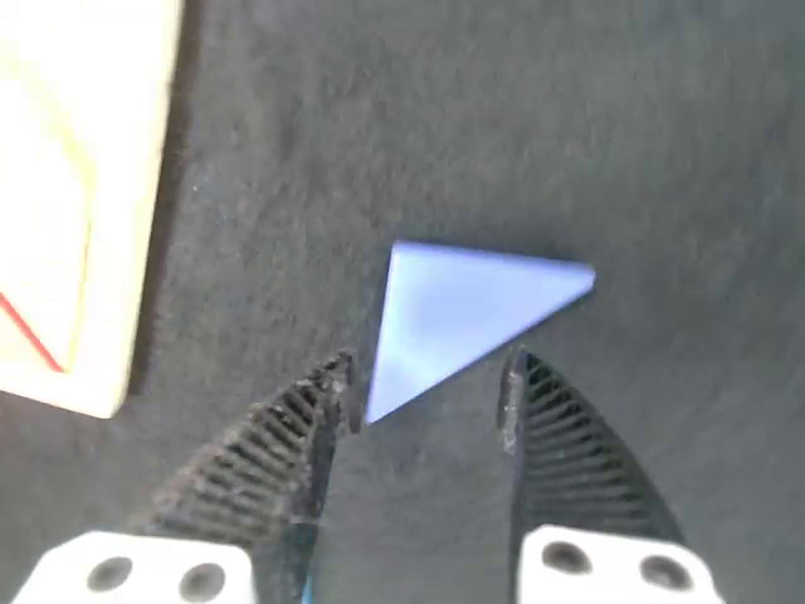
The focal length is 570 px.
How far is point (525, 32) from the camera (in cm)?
12.1
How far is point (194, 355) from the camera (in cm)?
15.1
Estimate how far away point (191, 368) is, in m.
0.15
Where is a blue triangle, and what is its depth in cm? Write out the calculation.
Pixel: (457, 302)
Opposite edges: (418, 242), (484, 352)
Span in pixels = √((484 − 418)² + (352 − 242)²) = 128 px
Physical span ≈ 3.2 cm
Depth = focal length × physical span / span in pixels = 570 × 3.2 / 128 = 14.2 cm
